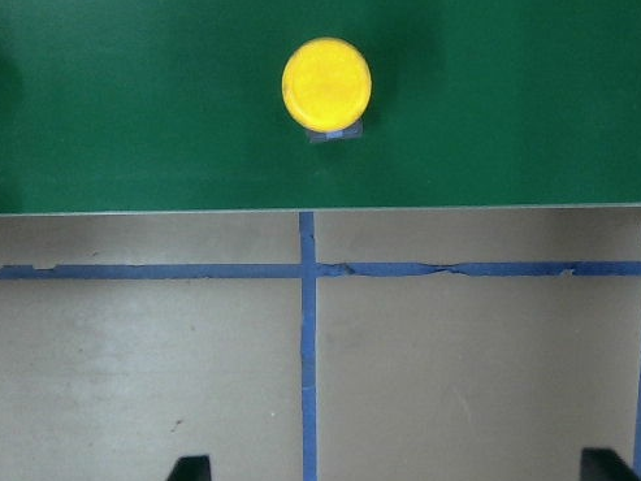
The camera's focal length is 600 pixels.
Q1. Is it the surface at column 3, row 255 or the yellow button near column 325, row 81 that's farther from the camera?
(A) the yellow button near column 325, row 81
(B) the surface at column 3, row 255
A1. (B) the surface at column 3, row 255

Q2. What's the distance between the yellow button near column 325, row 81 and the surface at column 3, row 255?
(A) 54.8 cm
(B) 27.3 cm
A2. (B) 27.3 cm

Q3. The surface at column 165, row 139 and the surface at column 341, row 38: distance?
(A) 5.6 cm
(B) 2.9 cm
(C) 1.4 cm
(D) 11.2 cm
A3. (D) 11.2 cm

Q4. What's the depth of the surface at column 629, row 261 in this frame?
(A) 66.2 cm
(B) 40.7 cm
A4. (B) 40.7 cm

